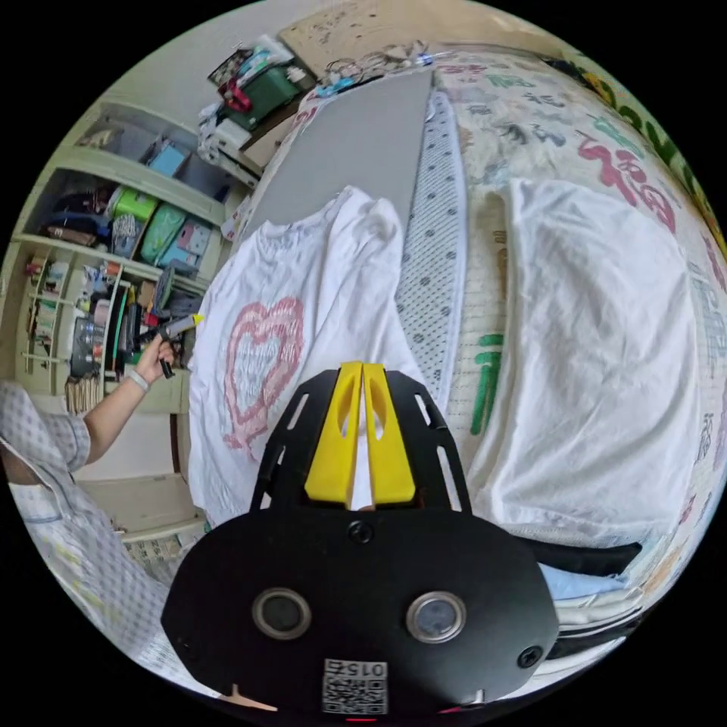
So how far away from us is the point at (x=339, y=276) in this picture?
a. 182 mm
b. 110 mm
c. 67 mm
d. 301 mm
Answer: d. 301 mm
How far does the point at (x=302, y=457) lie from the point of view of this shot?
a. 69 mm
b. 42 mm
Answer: a. 69 mm
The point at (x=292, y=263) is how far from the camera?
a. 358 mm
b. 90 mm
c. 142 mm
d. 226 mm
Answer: a. 358 mm
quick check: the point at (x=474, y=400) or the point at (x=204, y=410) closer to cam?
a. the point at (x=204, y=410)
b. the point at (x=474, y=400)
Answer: b. the point at (x=474, y=400)
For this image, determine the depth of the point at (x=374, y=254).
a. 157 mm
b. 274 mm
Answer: b. 274 mm
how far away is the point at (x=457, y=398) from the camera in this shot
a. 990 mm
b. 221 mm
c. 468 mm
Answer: b. 221 mm
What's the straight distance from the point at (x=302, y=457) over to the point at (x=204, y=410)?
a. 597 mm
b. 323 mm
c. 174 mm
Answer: a. 597 mm
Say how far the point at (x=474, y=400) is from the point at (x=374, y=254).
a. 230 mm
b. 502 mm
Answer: a. 230 mm
